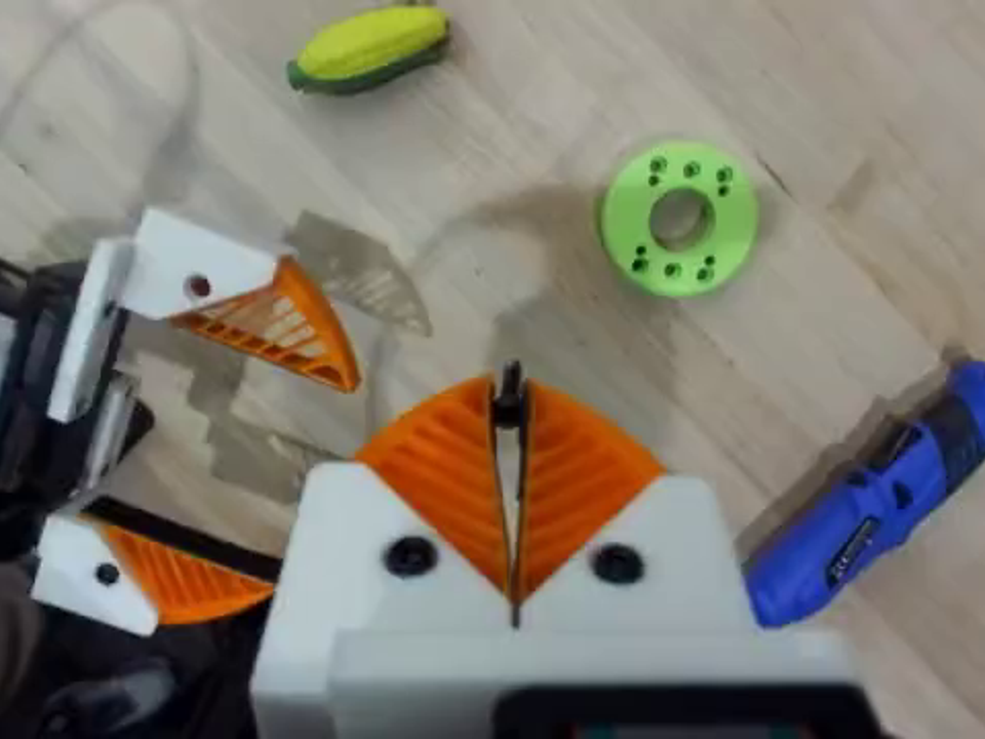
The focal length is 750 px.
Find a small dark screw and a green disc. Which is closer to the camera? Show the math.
Small dark screw: pixel (411, 555), depth ~ 14.4 cm
Green disc: pixel (684, 267), depth ~ 43.3 cm
Depths: 14.4 < 43.3
Answer: small dark screw
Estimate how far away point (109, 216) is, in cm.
45.8
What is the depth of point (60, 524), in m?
0.303
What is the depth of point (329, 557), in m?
0.145
